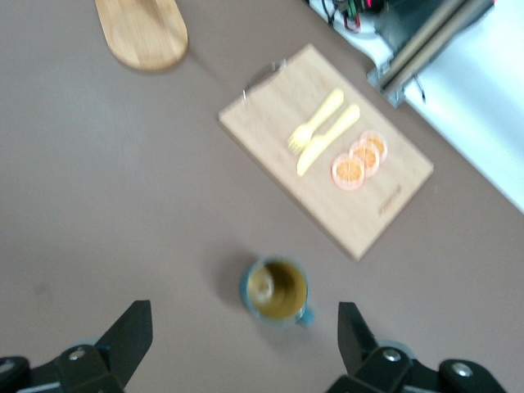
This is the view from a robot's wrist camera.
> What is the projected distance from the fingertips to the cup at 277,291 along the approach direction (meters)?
about 0.289 m
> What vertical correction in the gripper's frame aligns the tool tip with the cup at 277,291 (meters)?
0.096 m down
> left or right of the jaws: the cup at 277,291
right
